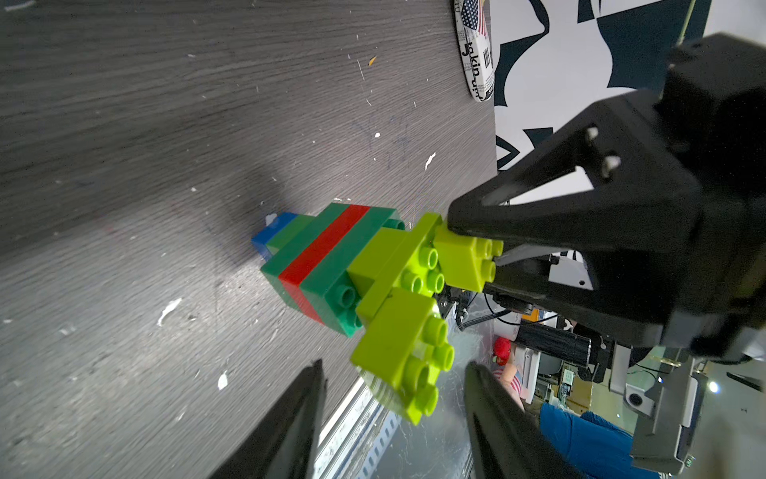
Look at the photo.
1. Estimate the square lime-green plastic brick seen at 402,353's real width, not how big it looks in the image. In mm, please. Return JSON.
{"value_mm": 30}
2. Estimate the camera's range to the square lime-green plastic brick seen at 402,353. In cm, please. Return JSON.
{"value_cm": 8.9}
